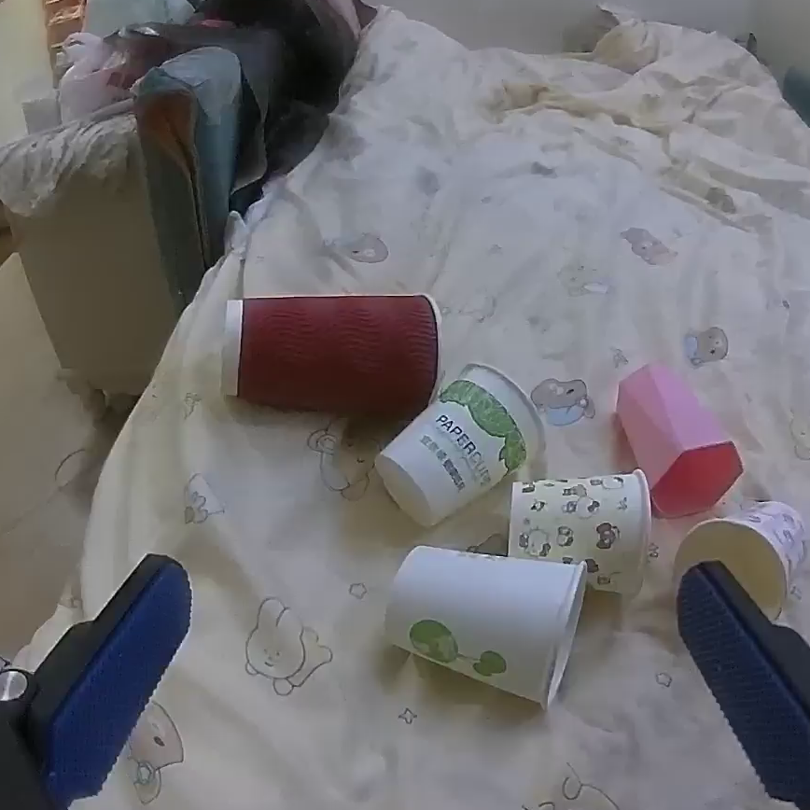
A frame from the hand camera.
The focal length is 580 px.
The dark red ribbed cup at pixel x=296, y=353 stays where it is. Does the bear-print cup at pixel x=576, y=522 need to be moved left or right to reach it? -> left
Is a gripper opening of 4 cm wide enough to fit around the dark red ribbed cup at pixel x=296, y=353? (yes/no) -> no
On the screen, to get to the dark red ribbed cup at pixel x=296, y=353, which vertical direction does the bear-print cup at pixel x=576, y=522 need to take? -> up
